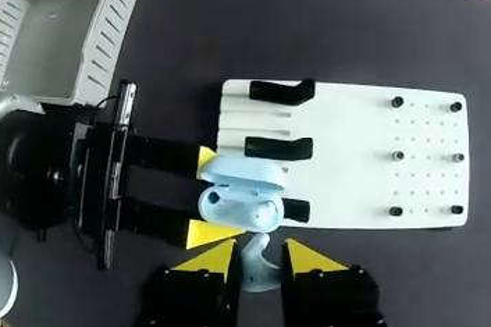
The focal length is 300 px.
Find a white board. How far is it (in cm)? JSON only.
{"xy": [352, 178], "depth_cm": 30.2}
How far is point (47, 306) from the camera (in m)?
0.305
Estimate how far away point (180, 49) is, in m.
0.353
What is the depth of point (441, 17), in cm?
33.0
